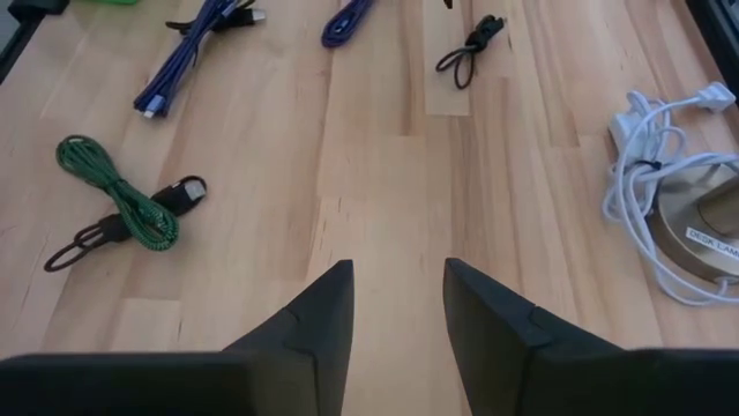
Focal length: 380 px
The small label: left or right of the hand?
Answer:
right
How far ahead of the fingertips, along the gripper's axis, is the small label? [cm]
Answer:
15.6
